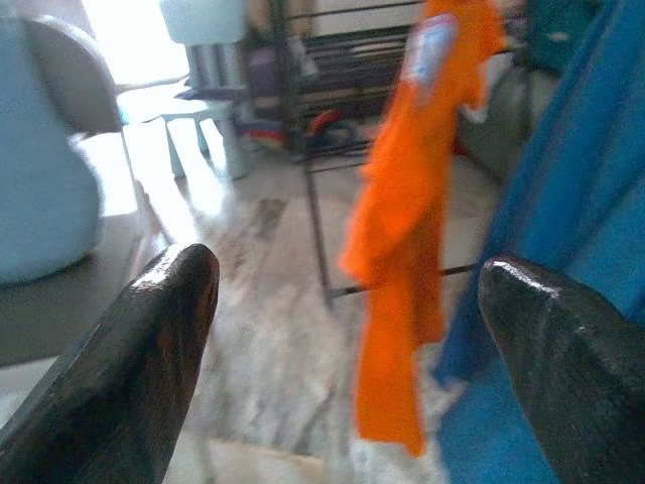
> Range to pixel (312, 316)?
I'd estimate 99.9 centimetres.
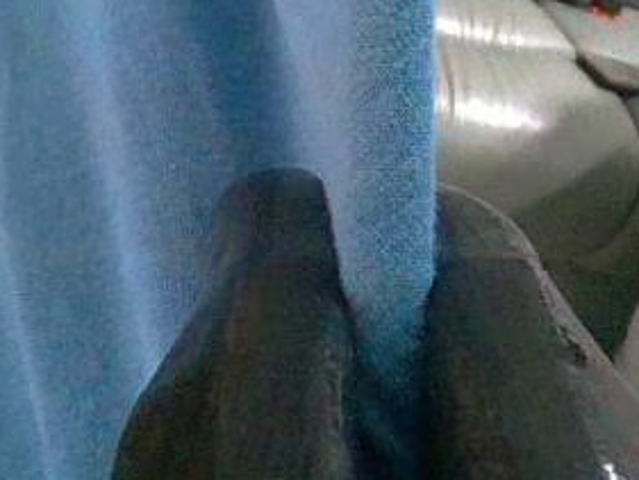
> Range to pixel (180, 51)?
I'd estimate 10.9 centimetres.
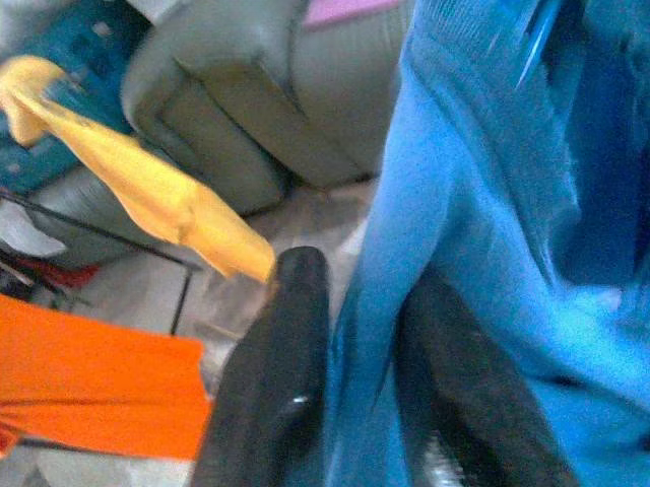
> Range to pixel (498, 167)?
I'd estimate 8.9 centimetres.
